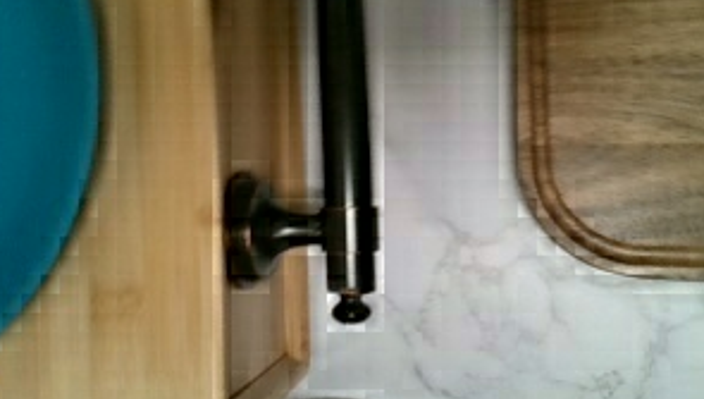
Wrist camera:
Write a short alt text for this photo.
A dark metal handle on a light wooden tray, seen from above on a marbled surface.
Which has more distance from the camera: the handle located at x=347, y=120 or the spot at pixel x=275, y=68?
spot at pixel x=275, y=68
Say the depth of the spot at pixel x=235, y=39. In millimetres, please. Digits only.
314
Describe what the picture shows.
Part of a light wooden tray with a dark metal handle and a round blue item on it sits on a white marbled surface, next to a brown wooden board with a grooved edge.
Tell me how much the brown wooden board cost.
Can't tell its price from the photo.
